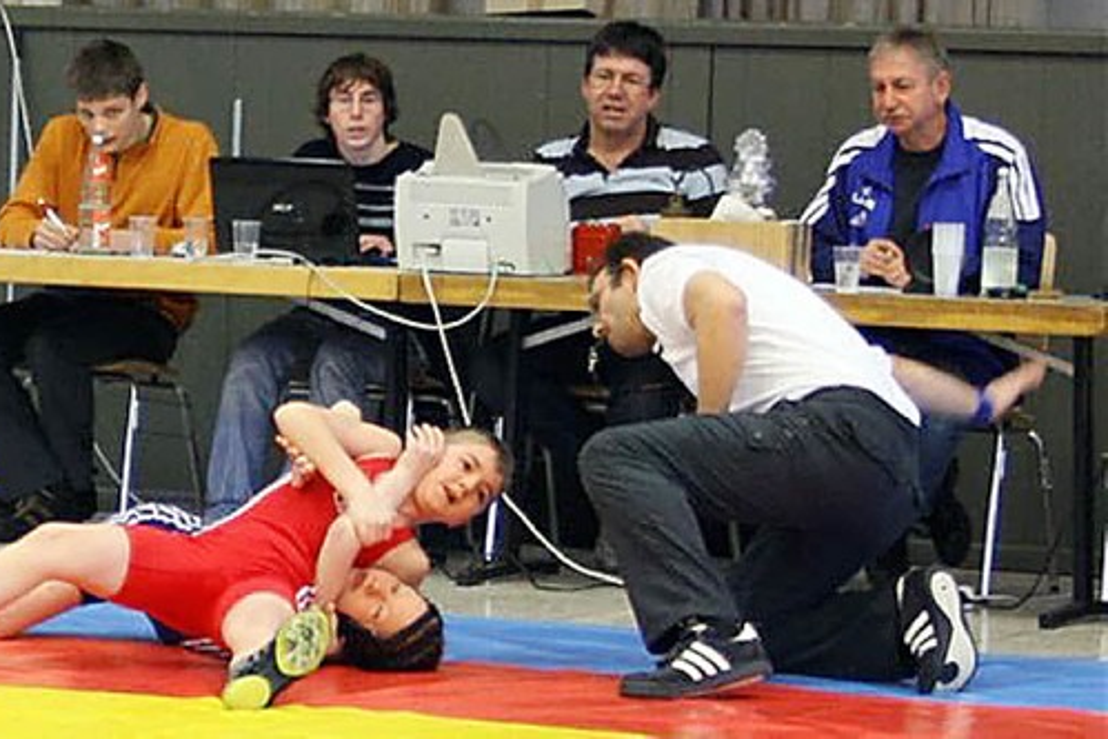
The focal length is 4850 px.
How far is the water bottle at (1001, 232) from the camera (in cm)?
1205.4
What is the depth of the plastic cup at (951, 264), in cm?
1201.6
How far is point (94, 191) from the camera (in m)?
13.685
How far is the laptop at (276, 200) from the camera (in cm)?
1301.3
